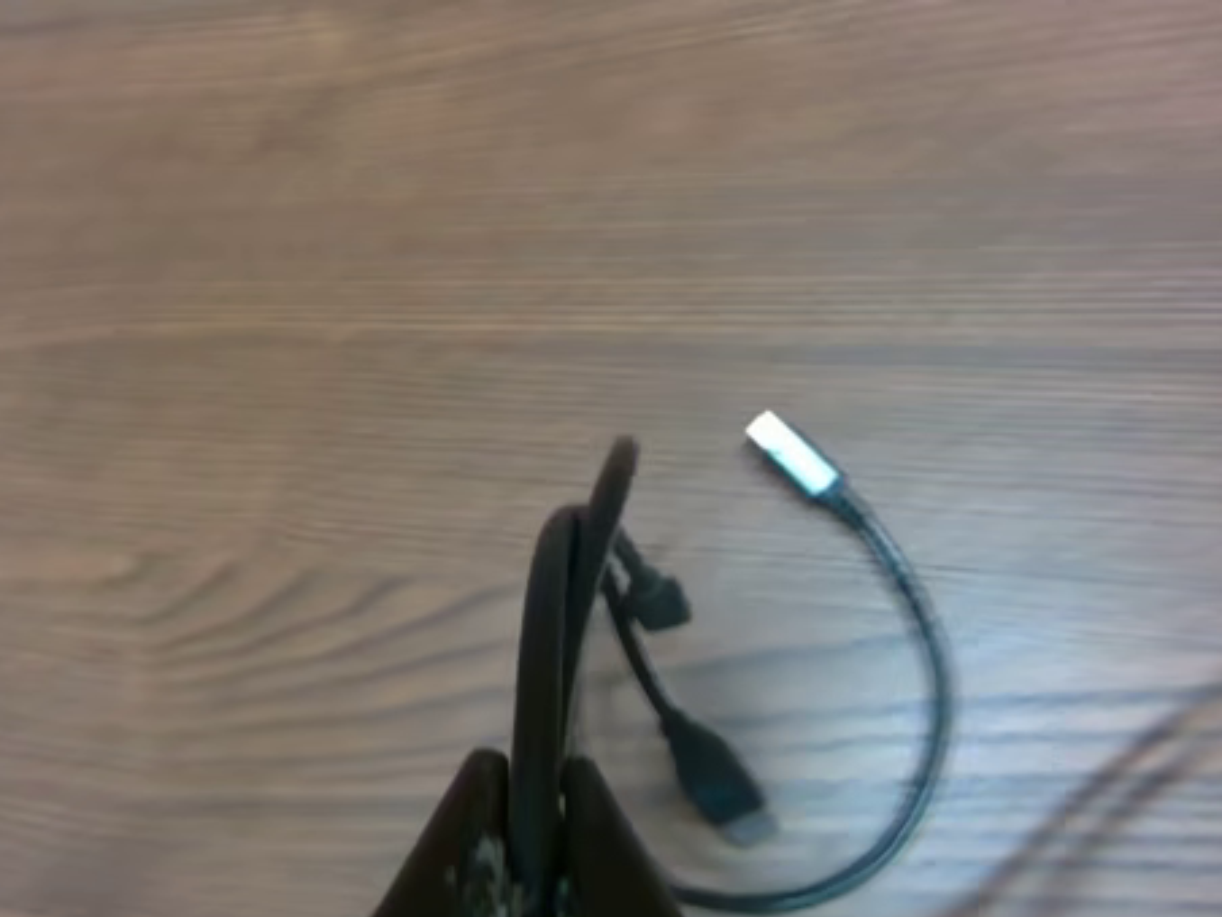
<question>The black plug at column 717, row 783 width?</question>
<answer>1.9 centimeters</answer>
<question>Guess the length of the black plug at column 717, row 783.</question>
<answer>4.2 centimeters</answer>
